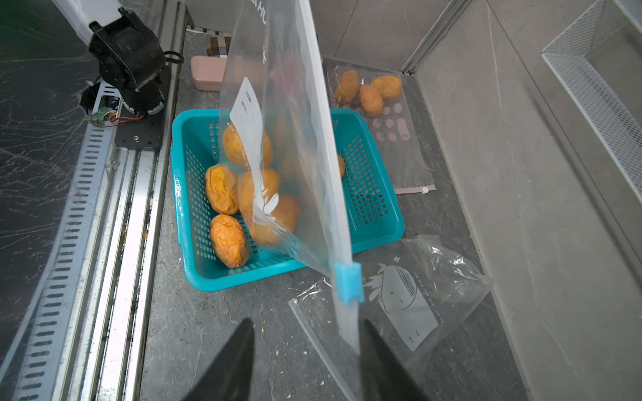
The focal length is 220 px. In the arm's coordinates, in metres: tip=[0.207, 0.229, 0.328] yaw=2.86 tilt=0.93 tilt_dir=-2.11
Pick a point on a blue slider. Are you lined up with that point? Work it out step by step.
Blue slider: at (346, 282)
Spot straight below the gripper: (247, 313)
Gap right in the image ≈ 0.001 m
Gap up in the image ≈ 0.015 m
Image right, in the arm's axes = (cos(yaw), sin(yaw)) = (cos(2.86), sin(2.86)) = (-0.961, 0.278)
Image up, in the arm's axes = (-sin(yaw), cos(yaw)) = (-0.278, -0.961)
Move = gap right * image right + gap up * image up = 0.001 * (-0.961, 0.278) + 0.015 * (-0.278, -0.961) = (-0.005, -0.014) m
Goal = tip + move = (0.207, 0.229) + (-0.005, -0.014) = (0.202, 0.215) m
Distance to move = sqrt((-0.005)^2 + (-0.014)^2) = 0.015 m
Lined up (within 0.02 m)? 0.015 < 0.02, so yes
